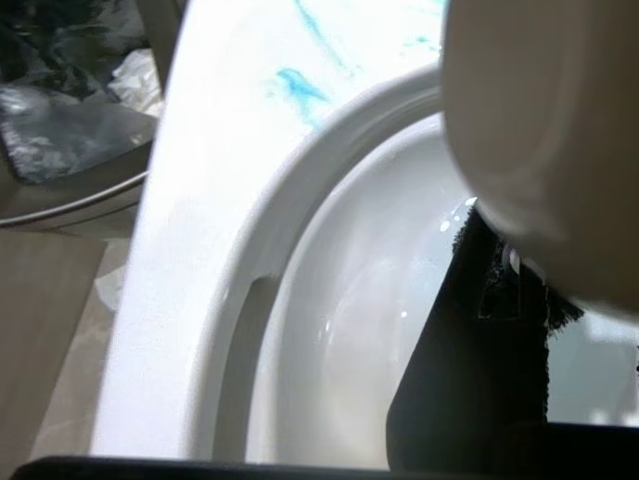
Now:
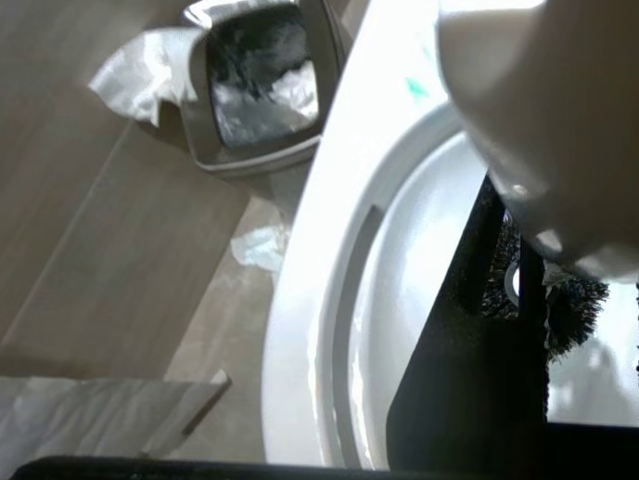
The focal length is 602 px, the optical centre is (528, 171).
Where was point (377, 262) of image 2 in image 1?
[277, 361]
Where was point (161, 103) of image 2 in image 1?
out of view
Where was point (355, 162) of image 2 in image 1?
[210, 225]
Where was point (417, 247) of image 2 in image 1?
[339, 318]
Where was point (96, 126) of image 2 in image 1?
out of view
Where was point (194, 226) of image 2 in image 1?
[30, 275]
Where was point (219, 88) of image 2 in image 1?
[4, 92]
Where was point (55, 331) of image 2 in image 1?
out of view
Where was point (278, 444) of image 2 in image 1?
out of view
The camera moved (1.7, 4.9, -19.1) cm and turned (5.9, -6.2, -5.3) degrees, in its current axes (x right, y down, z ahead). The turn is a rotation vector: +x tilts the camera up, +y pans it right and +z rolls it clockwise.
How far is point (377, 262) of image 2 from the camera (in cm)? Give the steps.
In image 1: (277, 361)
Lens distortion: small
With the camera's turn undone = (277, 361) rotated by (-5.9, 6.2, 5.3) degrees = (324, 401)
Disparity in y = 401 - 262 = 139 px
Pixels from centre = 401 - 171 = 230 px
Depth = (focal length * move down - pixels from centre * move ahead) / disparity = (602 * 4.9 - 230 * (-19.1)) / 139 = (2949.8 - (-4393)) / 139 = 7342.8 / 139 = 52.8 cm
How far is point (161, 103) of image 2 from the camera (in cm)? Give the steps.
In image 1: out of view, so can't triangulate
Estimated depth ~ 66.2 cm
